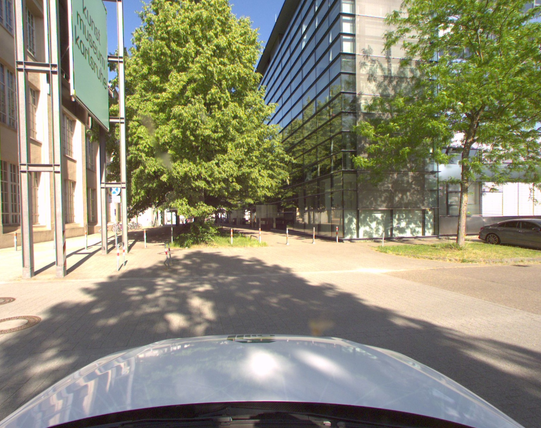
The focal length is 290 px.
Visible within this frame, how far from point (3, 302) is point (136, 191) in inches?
409

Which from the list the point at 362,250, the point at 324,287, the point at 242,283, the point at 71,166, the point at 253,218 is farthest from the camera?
the point at 253,218

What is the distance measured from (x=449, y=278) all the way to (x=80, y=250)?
14768 mm

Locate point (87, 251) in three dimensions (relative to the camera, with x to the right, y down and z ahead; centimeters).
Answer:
(-858, 173, 1292)

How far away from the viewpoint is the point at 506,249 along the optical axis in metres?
13.6

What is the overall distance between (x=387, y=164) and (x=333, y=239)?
17.2 feet

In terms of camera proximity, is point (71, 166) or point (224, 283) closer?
point (224, 283)

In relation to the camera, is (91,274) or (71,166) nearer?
(91,274)

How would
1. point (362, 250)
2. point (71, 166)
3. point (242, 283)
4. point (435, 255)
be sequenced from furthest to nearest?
point (71, 166), point (362, 250), point (435, 255), point (242, 283)

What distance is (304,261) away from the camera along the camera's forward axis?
11160 millimetres

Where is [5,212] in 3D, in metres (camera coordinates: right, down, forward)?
(-14.75, -0.08, 15.09)

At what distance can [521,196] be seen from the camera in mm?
20888

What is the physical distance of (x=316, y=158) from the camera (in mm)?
20370

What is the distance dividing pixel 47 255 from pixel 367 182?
15.2m

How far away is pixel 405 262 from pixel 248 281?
6.47 meters

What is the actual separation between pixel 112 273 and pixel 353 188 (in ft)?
54.2

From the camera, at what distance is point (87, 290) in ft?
20.6

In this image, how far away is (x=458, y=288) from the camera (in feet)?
23.7

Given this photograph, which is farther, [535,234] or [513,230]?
[513,230]

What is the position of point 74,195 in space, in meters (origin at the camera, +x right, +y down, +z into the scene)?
(-17.02, -1.59, 24.08)

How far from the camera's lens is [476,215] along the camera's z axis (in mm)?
20032

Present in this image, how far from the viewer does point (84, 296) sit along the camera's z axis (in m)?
5.79

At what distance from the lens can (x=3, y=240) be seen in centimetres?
1377
